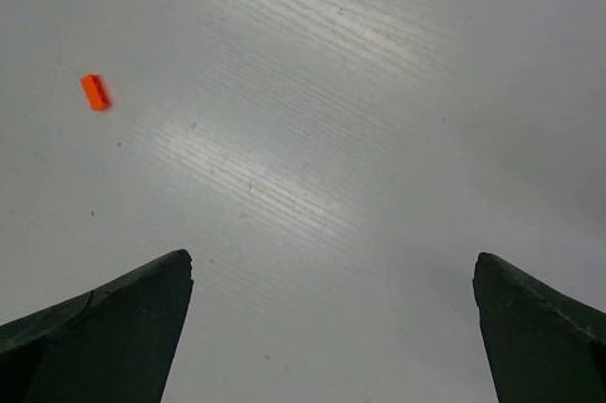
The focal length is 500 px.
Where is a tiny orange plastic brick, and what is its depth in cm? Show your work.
Location: (93, 85)
Edge pixels: (88, 74), (103, 110)
Apparent size = sqrt((103 - 88)^2 + (110 - 74)^2) = 39 px
True size: about 2.7 cm
Depth = focal length * true size / apparent size = 500 * 2.7 / 39 = 34.6 cm
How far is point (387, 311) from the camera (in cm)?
31.5
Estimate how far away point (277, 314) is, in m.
0.34
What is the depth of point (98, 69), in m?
0.35
